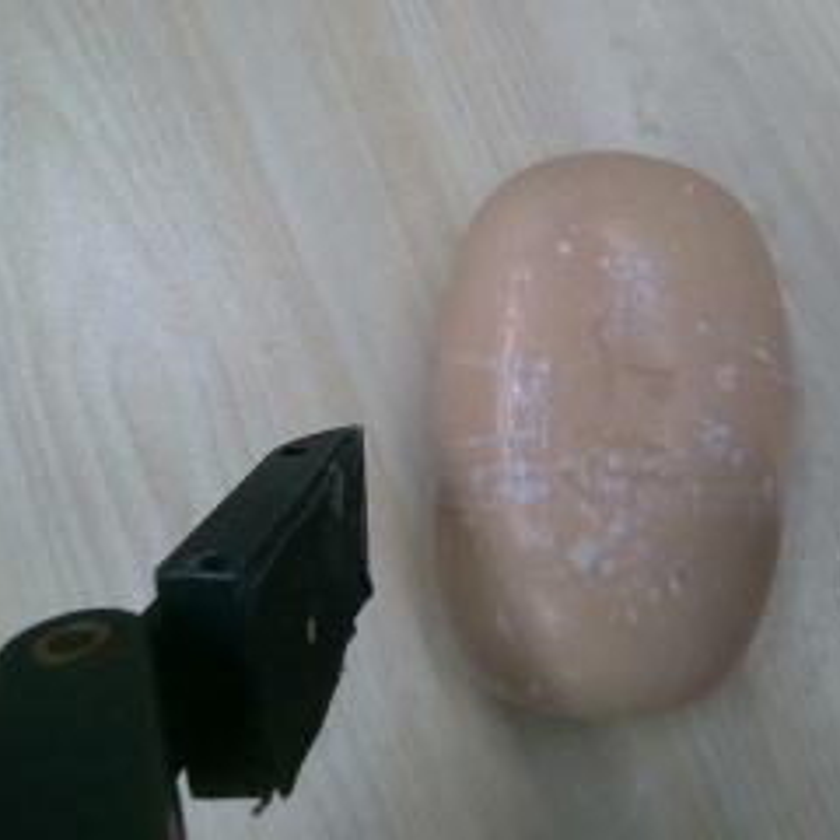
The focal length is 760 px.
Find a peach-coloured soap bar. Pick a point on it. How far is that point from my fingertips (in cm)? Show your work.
Where the fingertips would meet: at (597, 463), depth: about 11.2 cm
Peach-coloured soap bar: at (607, 386), depth: about 11.6 cm
Forward = object depth - fingertip depth = 11.6 - 11.2 = 0.4 cm
Right of the fingertips: about 0.2 cm
Down from the fingertips: about -1.1 cm
Straight-line distance = sqrt(forward^2 + right^2 + down^2) = sqrt(0.4^2 + 0.2^2 + (-1.1)^2) = 1.2 cm
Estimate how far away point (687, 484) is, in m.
0.115
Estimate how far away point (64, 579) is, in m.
0.132
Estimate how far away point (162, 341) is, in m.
0.137
